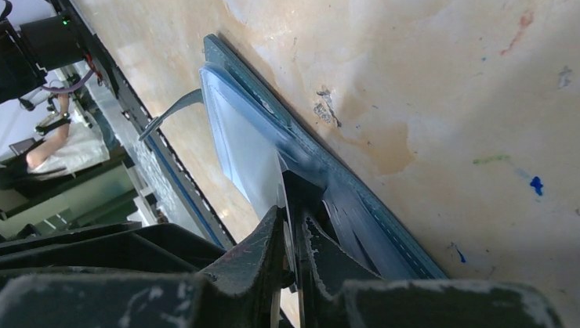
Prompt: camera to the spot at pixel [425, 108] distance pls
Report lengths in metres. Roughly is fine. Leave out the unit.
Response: 0.08

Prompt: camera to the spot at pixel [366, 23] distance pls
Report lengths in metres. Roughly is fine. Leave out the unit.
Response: 0.08

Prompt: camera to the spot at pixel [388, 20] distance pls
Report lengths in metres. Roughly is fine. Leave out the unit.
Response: 0.07

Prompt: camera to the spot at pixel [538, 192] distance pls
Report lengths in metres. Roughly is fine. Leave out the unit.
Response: 0.06

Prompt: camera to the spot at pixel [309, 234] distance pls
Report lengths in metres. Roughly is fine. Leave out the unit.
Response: 0.11

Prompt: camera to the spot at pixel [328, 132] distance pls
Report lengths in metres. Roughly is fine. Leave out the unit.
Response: 0.11

